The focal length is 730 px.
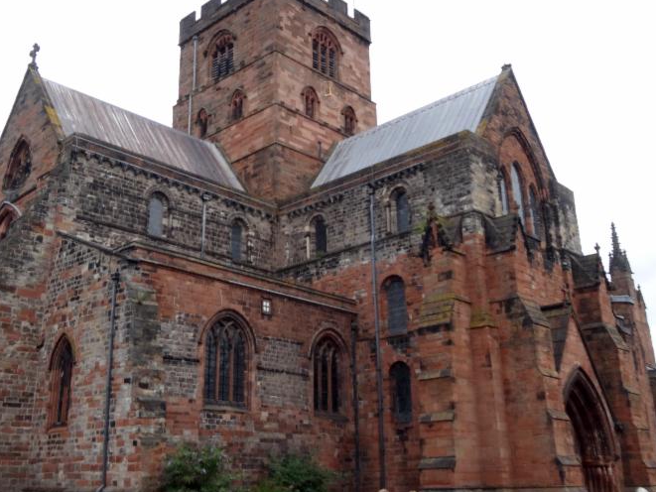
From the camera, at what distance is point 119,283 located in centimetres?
2069

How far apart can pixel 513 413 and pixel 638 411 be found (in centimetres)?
638

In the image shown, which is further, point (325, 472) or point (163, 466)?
point (325, 472)

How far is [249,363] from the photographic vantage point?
22904 millimetres

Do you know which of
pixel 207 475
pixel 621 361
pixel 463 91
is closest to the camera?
pixel 207 475

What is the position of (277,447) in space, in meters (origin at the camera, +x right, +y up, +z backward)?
(-1.58, -6.28, -22.78)

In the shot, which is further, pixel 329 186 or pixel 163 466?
pixel 329 186

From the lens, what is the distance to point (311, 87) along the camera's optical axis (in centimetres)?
3837

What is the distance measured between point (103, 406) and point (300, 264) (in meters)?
12.3

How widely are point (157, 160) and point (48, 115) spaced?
4347 mm

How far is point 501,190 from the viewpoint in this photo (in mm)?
27954

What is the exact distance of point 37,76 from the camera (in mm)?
28738

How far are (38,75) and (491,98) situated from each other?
1812cm

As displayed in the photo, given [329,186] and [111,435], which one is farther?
[329,186]

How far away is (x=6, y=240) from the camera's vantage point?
23.2m

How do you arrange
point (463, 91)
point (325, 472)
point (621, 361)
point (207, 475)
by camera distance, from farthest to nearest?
point (463, 91) → point (621, 361) → point (325, 472) → point (207, 475)

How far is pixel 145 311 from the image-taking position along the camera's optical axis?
19.9m

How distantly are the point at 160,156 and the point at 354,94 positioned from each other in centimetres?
1396

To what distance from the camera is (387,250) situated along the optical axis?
90.2 feet

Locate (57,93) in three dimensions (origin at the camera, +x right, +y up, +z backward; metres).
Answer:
(-10.97, 6.17, -29.04)

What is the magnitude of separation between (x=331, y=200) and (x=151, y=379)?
1317 centimetres

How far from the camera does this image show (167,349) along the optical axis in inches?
805

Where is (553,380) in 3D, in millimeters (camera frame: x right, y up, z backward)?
(6817, -4063, -22297)
